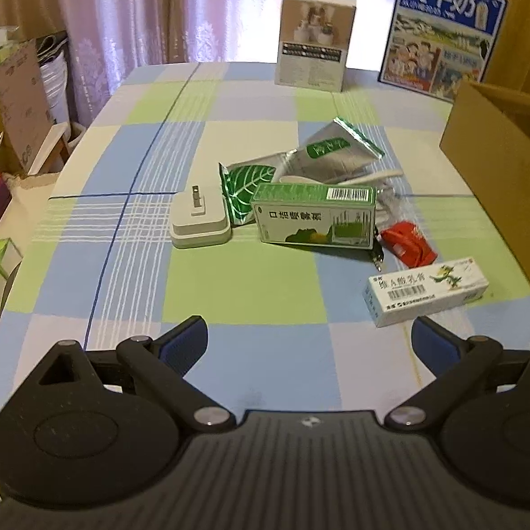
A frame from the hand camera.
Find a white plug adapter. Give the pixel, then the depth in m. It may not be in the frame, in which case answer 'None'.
column 200, row 223, 0.310 m
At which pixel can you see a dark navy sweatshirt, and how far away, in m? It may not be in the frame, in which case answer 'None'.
None
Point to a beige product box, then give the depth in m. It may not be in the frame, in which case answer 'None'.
column 317, row 41, 0.519 m
